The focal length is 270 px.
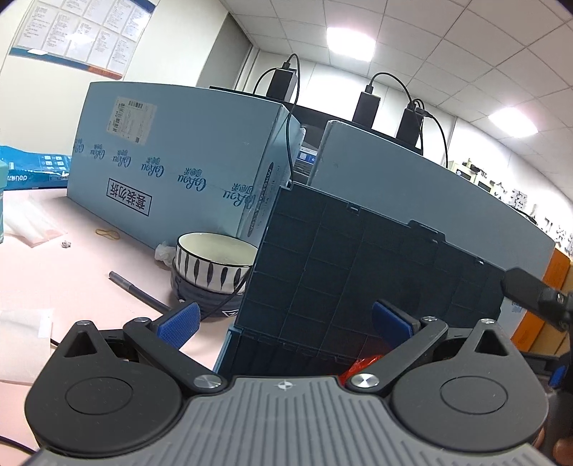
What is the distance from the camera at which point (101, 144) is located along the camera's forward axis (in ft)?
1.316

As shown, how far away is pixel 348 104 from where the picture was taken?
3366mm

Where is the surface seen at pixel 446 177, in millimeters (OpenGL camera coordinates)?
(213, 83, -300)

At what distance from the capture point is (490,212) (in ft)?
0.979

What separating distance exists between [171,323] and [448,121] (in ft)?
14.014

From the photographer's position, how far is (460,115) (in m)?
2.954

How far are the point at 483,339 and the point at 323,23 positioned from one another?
3.171 metres

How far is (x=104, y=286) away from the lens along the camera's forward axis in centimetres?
26.7

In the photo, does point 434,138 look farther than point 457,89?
Yes

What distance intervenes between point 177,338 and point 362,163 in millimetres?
289

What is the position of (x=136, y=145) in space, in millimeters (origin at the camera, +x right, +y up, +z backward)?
(-250, 160, -381)

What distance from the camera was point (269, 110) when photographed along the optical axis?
315mm

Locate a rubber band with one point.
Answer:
[107,233]

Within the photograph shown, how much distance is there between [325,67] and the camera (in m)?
3.315

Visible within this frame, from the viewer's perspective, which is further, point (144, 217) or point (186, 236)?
point (144, 217)

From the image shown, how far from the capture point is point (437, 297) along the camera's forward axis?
160mm

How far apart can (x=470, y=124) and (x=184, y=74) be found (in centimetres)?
390.0

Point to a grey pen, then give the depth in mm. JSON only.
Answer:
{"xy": [137, 290], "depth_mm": 280}

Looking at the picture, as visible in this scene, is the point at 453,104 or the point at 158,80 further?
the point at 453,104

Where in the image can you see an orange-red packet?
(361, 365)
